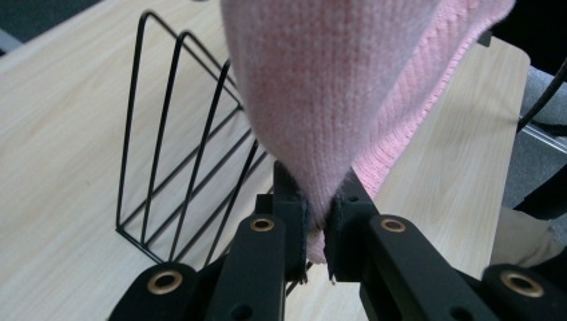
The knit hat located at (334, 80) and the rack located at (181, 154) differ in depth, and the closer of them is the knit hat.
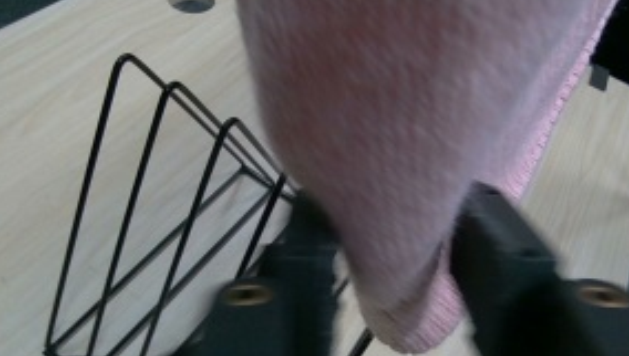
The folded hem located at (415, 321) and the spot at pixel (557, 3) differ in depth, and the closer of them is the spot at pixel (557, 3).
